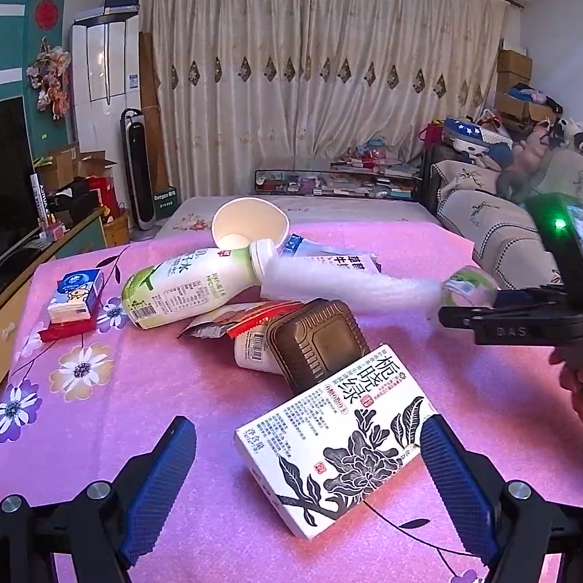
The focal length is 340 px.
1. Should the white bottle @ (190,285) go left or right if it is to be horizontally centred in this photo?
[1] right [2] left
[1] right
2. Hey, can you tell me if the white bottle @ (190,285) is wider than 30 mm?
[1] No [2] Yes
[2] Yes
